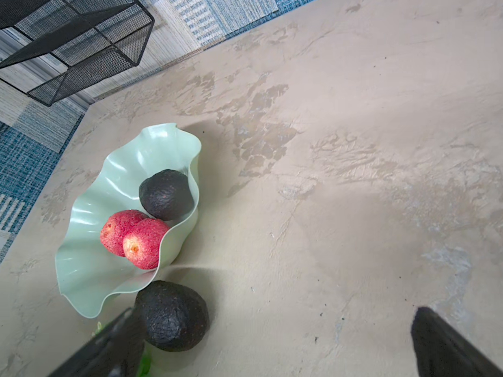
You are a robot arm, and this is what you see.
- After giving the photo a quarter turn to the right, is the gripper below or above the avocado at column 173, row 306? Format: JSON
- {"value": "below"}
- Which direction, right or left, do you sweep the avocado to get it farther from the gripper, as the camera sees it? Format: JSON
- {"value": "left"}
